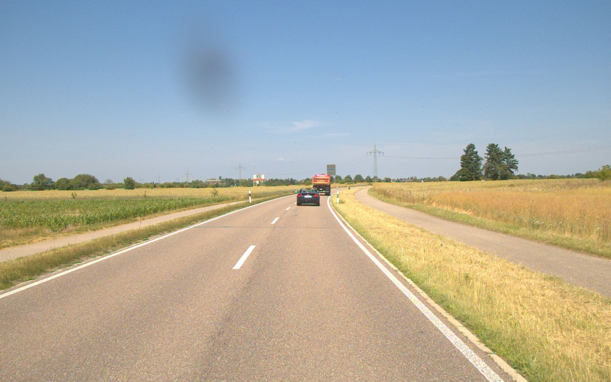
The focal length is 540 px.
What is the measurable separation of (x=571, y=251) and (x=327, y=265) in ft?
28.0

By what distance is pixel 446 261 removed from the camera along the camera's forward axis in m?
11.0

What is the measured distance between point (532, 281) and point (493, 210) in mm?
19347

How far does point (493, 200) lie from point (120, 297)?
2440 centimetres

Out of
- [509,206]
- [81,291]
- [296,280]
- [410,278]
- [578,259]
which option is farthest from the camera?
[509,206]

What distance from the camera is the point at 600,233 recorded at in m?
17.1

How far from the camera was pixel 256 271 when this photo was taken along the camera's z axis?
972cm

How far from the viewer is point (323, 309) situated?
6.82m

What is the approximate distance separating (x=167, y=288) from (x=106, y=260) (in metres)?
3.55

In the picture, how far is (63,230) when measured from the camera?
2604 centimetres

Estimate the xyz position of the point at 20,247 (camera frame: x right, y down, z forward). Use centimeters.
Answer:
(-1012, 193, 1925)

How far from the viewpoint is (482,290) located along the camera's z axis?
7.95 meters

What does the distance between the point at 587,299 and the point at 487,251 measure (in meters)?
6.14

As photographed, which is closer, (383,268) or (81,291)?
(81,291)

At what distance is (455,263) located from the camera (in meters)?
11.2

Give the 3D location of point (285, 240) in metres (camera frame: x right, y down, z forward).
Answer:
(-0.56, 1.33, 15.17)

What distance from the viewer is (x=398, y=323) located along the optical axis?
6066 millimetres

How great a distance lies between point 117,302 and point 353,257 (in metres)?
5.99

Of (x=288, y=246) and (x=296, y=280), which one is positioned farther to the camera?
(x=288, y=246)

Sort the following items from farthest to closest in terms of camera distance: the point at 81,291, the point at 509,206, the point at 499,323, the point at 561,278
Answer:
1. the point at 509,206
2. the point at 561,278
3. the point at 81,291
4. the point at 499,323

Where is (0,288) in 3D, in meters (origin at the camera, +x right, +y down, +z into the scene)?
(-4.56, 1.38, 8.12)

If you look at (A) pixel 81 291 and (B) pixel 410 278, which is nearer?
(A) pixel 81 291

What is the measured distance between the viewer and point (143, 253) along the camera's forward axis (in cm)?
1222
